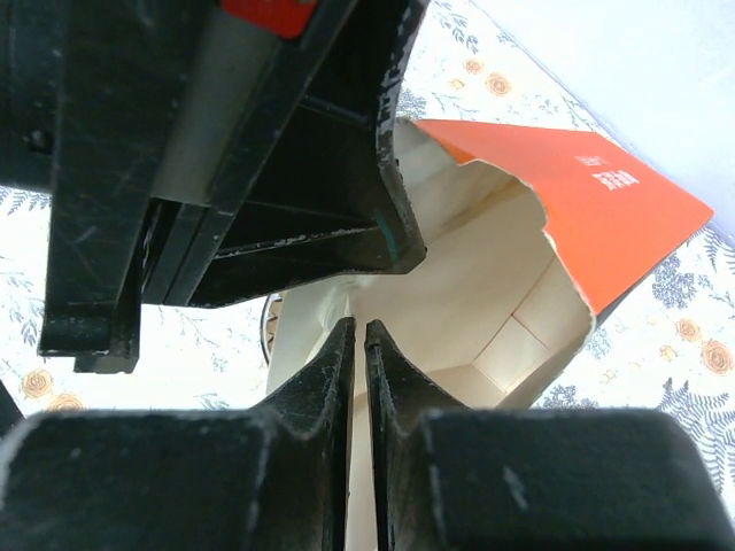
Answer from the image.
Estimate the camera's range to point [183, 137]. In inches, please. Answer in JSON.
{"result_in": 2.5}
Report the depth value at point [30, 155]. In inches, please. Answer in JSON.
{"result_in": 2.5}
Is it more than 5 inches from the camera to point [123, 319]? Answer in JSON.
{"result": false}
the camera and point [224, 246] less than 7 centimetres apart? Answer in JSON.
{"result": false}
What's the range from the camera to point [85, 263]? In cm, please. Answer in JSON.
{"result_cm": 7.4}
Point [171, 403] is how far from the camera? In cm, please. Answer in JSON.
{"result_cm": 43.1}
